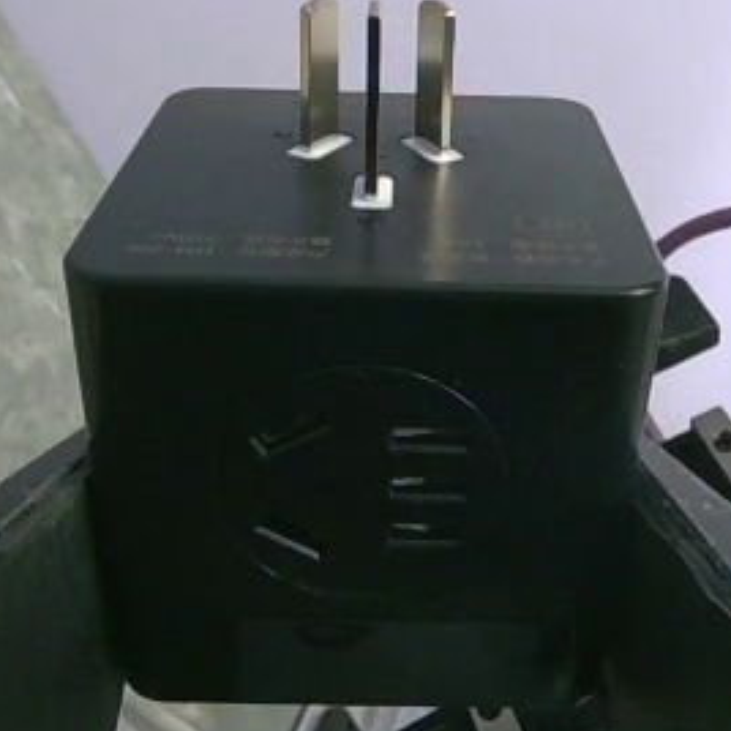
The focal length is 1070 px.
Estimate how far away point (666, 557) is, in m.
0.10
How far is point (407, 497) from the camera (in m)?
0.11
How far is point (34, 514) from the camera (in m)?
0.10
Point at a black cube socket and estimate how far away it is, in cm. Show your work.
Location: (364, 418)
Edge pixels: (86, 393), (645, 402)
Size in the image = sqrt((645 - 86)^2 + (402 - 393)^2) = 559 px
Actual size: about 5.6 cm
Depth = focal length * actual size / size in the image = 1070 * 5.6 / 559 = 10.7 cm
